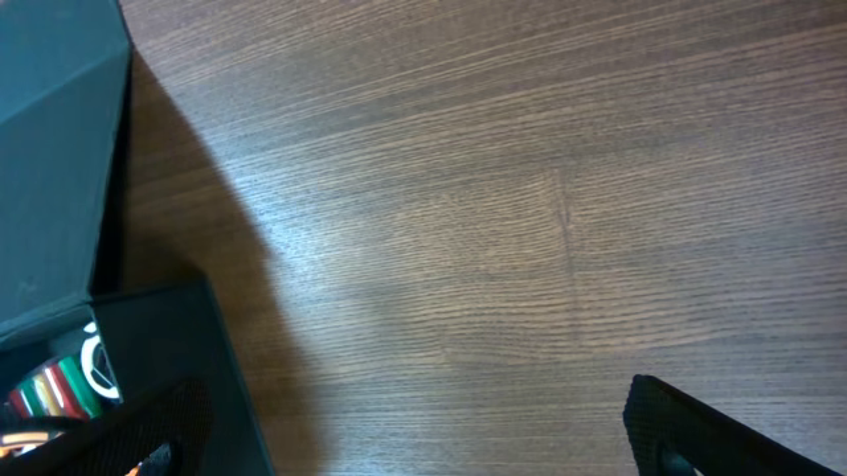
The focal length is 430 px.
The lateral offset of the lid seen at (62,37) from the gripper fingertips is 25.4cm to the left.
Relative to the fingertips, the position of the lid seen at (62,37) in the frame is higher.
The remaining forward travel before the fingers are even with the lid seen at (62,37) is 25.8cm.
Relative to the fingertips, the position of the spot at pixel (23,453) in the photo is lower.
